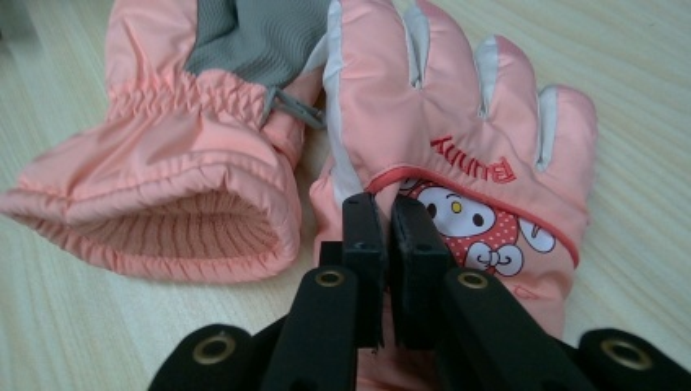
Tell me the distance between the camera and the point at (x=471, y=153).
110 mm

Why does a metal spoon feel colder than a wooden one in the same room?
Metal carries heat away from your hand faster than wood does.

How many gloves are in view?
two

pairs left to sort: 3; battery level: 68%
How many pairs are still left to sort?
3 pairs

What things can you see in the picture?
two gloves, a table and a black gripper

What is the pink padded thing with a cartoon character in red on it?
a glove

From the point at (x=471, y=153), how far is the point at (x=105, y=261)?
139 mm

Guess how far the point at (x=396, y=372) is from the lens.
87 mm

